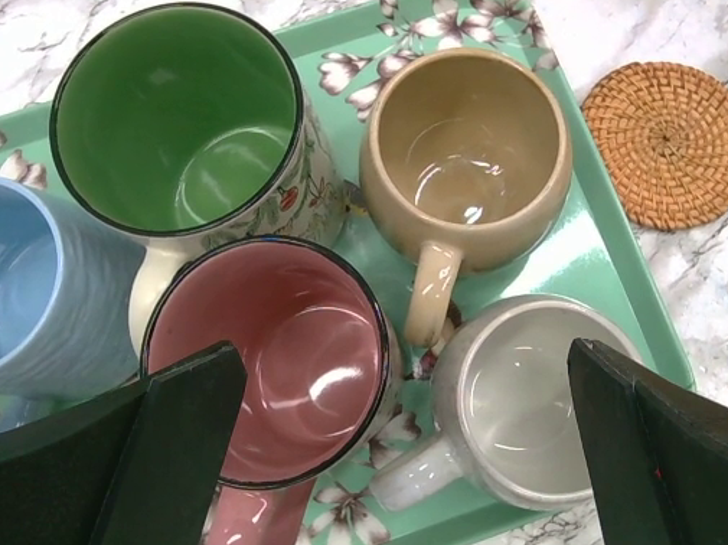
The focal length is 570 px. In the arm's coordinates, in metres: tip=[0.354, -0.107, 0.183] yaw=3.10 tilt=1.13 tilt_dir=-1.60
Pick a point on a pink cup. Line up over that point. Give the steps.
Pink cup: pixel (306, 325)
Spot straight below the gripper: (423, 392)
Error right in the image ≈ -0.062 m
Error up in the image ≈ 0.034 m
Image right, in the arm's axes = (cos(yaw), sin(yaw)) = (cos(3.10), sin(3.10)) = (-0.999, 0.042)
Image up, in the arm's axes = (-sin(yaw), cos(yaw)) = (-0.042, -0.999)
Move = error right · image right + error up · image up = -0.062 · (-0.999, 0.042) + 0.034 · (-0.042, -0.999) = (0.061, -0.037) m
Goal = tip + move = (0.354, -0.107) + (0.061, -0.037) = (0.415, -0.144) m
Length of the move = √(0.061² + (-0.037)²) = 0.071 m
Already lined up (within 0.02 m)? 0.071 ≥ 0.02, so no
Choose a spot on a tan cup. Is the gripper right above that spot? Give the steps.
Tan cup: pixel (466, 144)
Spot straight below the gripper: (423, 392)
Error right in the image ≈ 0.025 m
Error up in the image ≈ 0.130 m
Image right, in the arm's axes = (cos(yaw), sin(yaw)) = (cos(3.10), sin(3.10)) = (-0.999, 0.042)
Image up, in the arm's axes = (-sin(yaw), cos(yaw)) = (-0.042, -0.999)
Move = error right · image right + error up · image up = 0.025 · (-0.999, 0.042) + 0.130 · (-0.042, -0.999) = (-0.030, -0.129) m
Goal = tip + move = (0.354, -0.107) + (-0.030, -0.129) = (0.324, -0.236) m
Length of the move = √((-0.030)² + (-0.129)²) = 0.132 m
Lined up (within 0.02 m)? 0.132 ≥ 0.02, so no
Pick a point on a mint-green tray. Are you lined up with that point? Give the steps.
Mint-green tray: pixel (588, 261)
Spot straight below the gripper: (423, 392)
Error right in the image ≈ 0.094 m
Error up in the image ≈ 0.071 m
Image right, in the arm's axes = (cos(yaw), sin(yaw)) = (cos(3.10), sin(3.10)) = (-0.999, 0.042)
Image up, in the arm's axes = (-sin(yaw), cos(yaw)) = (-0.042, -0.999)
Move = error right · image right + error up · image up = 0.094 · (-0.999, 0.042) + 0.071 · (-0.042, -0.999) = (-0.097, -0.067) m
Goal = tip + move = (0.354, -0.107) + (-0.097, -0.067) = (0.257, -0.174) m
Length of the move = √((-0.097)² + (-0.067)²) = 0.118 m
Lined up (within 0.02 m)? 0.118 ≥ 0.02, so no
